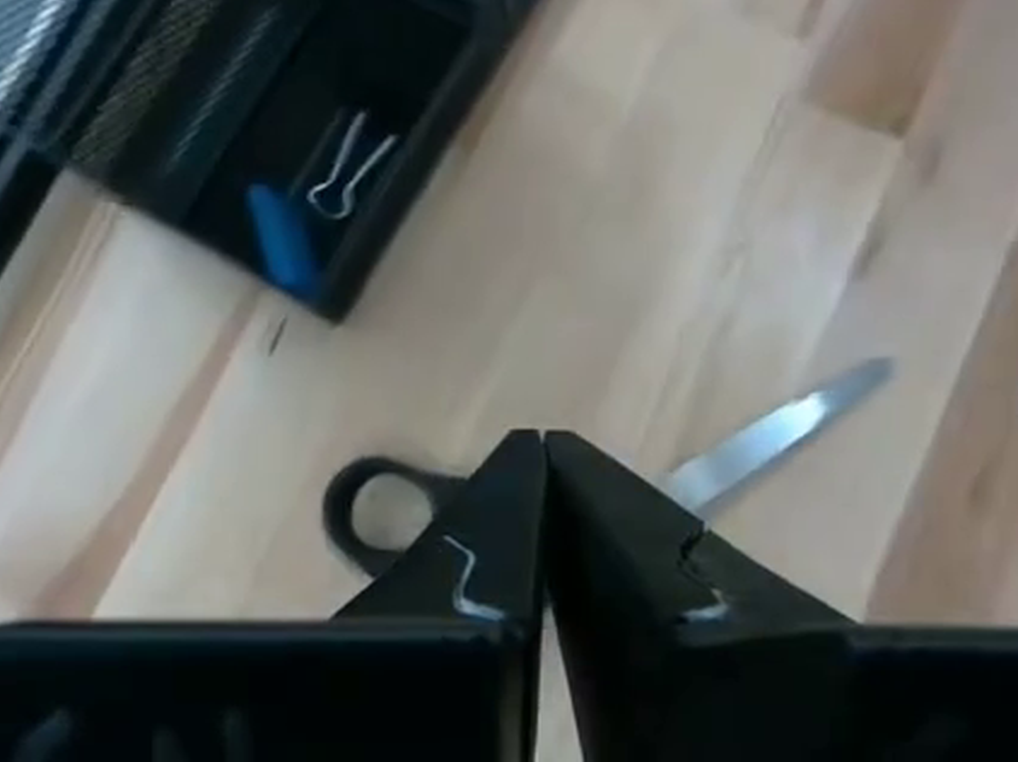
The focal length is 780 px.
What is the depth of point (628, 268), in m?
0.271
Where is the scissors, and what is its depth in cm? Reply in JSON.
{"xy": [708, 481], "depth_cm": 25.6}
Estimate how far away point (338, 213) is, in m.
0.280
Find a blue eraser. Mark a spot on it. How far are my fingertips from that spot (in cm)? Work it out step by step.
Where the fingertips would meet: at (557, 470), depth ≈ 11.0 cm
Blue eraser: at (278, 218), depth ≈ 28.3 cm
Forward = object depth − fingertip depth = 28.3 − 11.0 = 17.3 cm
Right of the fingertips ≈ -8.5 cm
Down from the fingertips ≈ -6.1 cm
Total distance = √(forward² + right² + down²) = √(17.3² + (-8.5)² + (-6.1)²) = 20.2 cm
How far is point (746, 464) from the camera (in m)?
0.256
